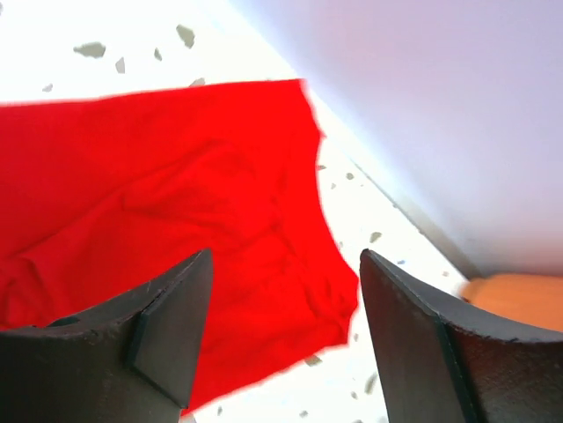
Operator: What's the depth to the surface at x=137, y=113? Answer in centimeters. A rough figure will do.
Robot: 25 cm
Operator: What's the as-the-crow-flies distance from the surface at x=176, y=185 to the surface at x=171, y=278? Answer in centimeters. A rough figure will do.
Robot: 16 cm
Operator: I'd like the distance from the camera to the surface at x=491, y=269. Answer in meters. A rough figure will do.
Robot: 0.42 m
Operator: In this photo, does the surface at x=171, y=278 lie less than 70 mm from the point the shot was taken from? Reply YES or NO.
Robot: NO
